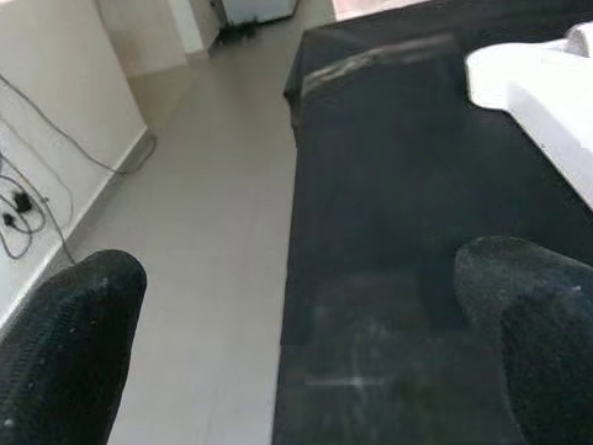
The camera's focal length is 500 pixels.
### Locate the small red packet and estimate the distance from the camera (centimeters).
small red packet not visible

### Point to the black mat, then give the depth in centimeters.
column 400, row 195, 32.5 cm

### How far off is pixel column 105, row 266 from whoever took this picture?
8.6 cm

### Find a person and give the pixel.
not in view

